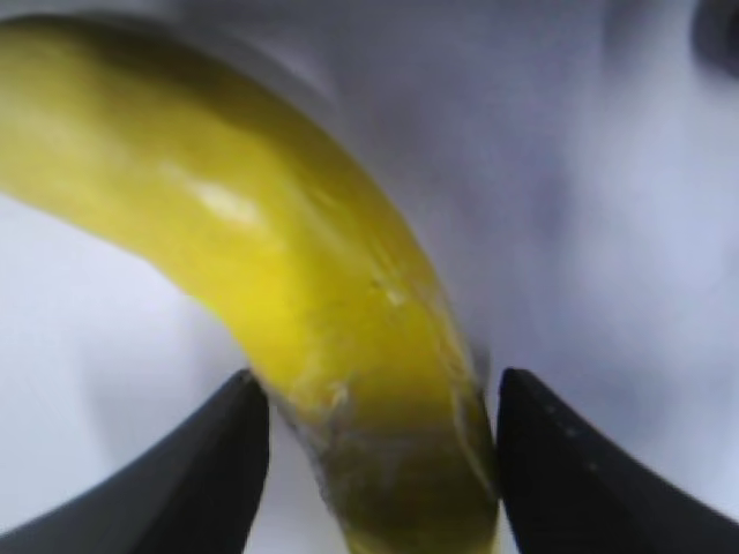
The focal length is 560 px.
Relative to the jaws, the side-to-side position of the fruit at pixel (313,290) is 0.011 m to the left.
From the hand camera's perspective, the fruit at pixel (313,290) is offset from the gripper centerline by 0.039 m up.
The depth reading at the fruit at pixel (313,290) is 0.085 m.
